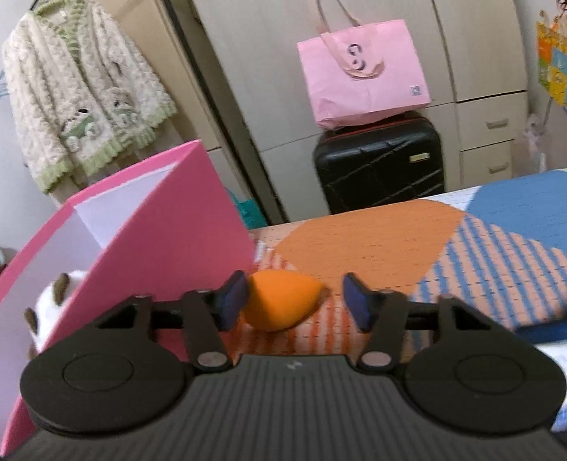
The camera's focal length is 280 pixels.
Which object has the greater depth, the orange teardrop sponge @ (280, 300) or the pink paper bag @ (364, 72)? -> pink paper bag
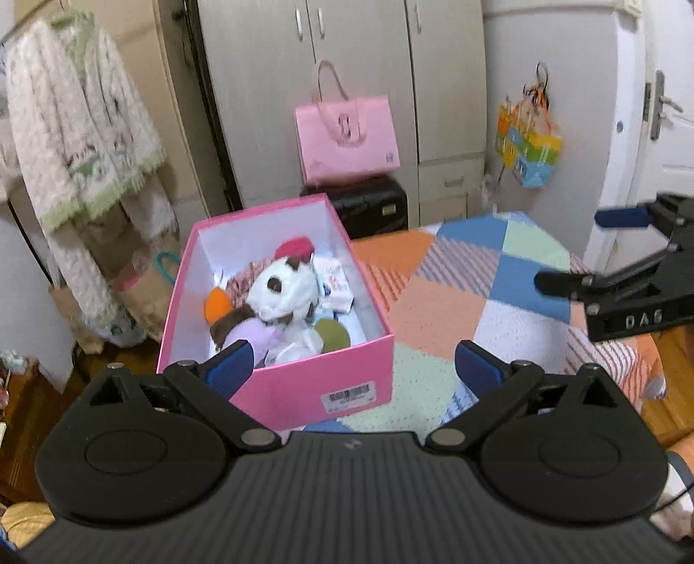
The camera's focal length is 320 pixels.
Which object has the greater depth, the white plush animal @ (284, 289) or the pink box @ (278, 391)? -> white plush animal
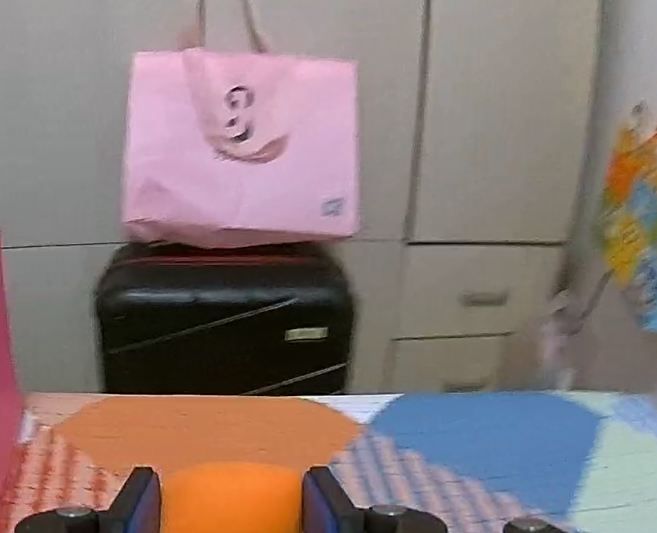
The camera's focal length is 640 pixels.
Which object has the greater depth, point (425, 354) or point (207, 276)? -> point (425, 354)
